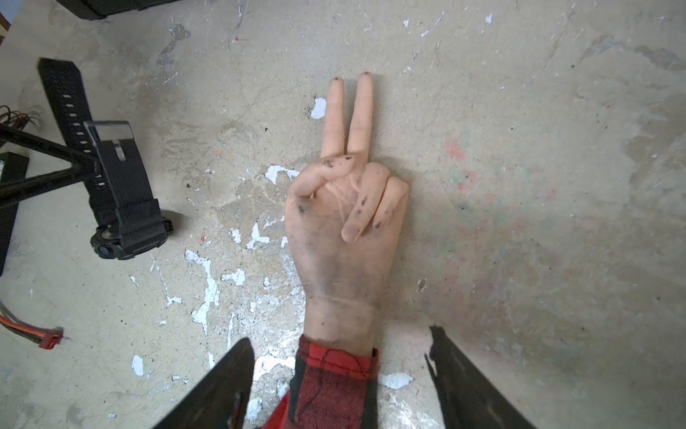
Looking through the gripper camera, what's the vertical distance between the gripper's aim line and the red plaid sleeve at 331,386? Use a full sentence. Relative to where the jaws point in the wrist view, the red plaid sleeve at 331,386 is 51 mm down.
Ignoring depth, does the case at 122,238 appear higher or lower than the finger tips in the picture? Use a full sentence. In the picture, the case at 122,238 appears higher than the finger tips.
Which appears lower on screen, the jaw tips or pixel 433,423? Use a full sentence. Pixel 433,423 is lower in the picture.
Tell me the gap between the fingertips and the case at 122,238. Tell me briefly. The case at 122,238 sits 195 mm from the gripper's fingertips.
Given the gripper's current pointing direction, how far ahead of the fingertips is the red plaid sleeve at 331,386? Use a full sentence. Along the gripper's pointing direction, the red plaid sleeve at 331,386 lies ahead of the fingertips by 17 mm.
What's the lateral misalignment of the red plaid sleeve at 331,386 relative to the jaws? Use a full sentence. Seen from the wrist camera, the red plaid sleeve at 331,386 is offset from the fingertips by 6 mm left.
